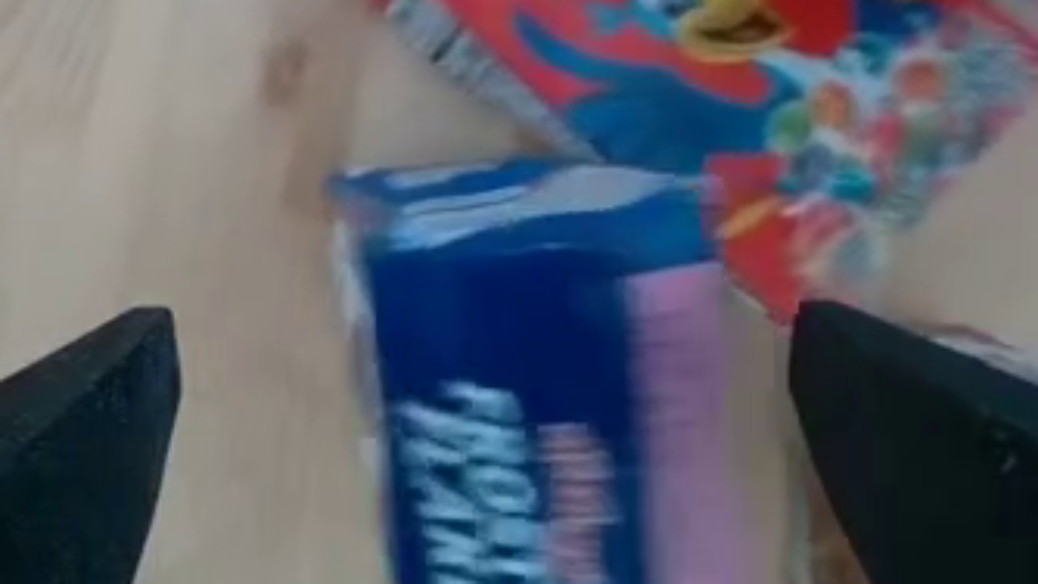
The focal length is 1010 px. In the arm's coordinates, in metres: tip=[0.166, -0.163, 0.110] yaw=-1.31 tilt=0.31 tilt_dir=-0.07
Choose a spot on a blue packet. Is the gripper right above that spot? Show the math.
Blue packet: pixel (532, 271)
Where the gripper would land: (376, 220)
Gap right in the image ~ 0.007 m
Gap up in the image ~ 0.006 m, ignoring height (the point only appears below the landing spot because of the viewpoint)
Image right, in the arm's axes = (cos(yaw), sin(yaw)) = (cos(-1.31), sin(-1.31)) = (0.258, -0.966)
Image up, in the arm's axes = (-sin(yaw), cos(yaw)) = (0.966, 0.258)
Move = gap right * image right + gap up * image up = 0.007 * (0.258, -0.966) + 0.006 * (0.966, 0.258) = (0.008, -0.005) m
Goal = tip + move = (0.166, -0.163) + (0.008, -0.005) = (0.174, -0.168) m
Length of the move = sqrt(0.008**2 + (-0.005)**2) = 0.009 m
Lined up (within 0.02 m)? 0.009 < 0.02, so yes
